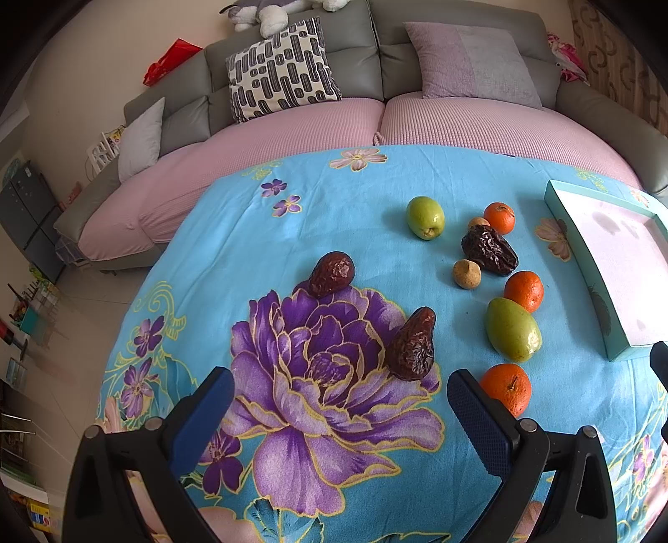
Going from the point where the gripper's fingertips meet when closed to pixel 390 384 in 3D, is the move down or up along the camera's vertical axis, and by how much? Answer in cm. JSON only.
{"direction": "down", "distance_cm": 2.8}

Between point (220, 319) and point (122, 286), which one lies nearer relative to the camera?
point (220, 319)

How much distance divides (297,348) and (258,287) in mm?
80

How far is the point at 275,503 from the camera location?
128 mm

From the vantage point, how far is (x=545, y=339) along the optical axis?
154 millimetres

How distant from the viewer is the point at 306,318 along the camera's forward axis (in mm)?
212

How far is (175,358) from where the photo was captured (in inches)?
8.20

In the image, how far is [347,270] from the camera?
21.2cm

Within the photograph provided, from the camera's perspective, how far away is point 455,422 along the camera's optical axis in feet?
0.47

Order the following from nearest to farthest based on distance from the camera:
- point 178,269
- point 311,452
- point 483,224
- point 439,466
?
1. point 439,466
2. point 311,452
3. point 483,224
4. point 178,269

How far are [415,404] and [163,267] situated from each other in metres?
0.34

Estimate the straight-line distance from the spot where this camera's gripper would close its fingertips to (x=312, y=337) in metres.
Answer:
0.07

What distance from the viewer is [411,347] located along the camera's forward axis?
6.05 inches

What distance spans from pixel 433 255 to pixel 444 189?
117 millimetres

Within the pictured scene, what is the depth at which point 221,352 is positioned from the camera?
207mm

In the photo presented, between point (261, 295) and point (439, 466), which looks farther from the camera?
point (261, 295)

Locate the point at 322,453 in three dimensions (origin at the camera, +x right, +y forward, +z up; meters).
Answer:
(-0.010, 0.147, -0.106)

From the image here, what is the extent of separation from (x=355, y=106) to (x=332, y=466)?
848 mm

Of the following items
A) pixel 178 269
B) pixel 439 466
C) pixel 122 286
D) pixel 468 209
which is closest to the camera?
pixel 439 466

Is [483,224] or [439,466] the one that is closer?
[439,466]

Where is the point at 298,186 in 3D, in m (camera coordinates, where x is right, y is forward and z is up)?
(-0.057, 0.338, 0.152)

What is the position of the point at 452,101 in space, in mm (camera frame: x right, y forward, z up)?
(312, 504, 531)

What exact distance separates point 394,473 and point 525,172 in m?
0.41

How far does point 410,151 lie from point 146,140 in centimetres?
127.2

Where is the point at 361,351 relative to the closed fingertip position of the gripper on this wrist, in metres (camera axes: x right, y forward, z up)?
(0.017, 0.058, -0.008)

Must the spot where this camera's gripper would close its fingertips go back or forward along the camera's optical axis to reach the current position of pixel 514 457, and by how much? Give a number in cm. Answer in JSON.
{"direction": "back", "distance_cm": 7.8}

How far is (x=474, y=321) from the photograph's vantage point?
180 mm
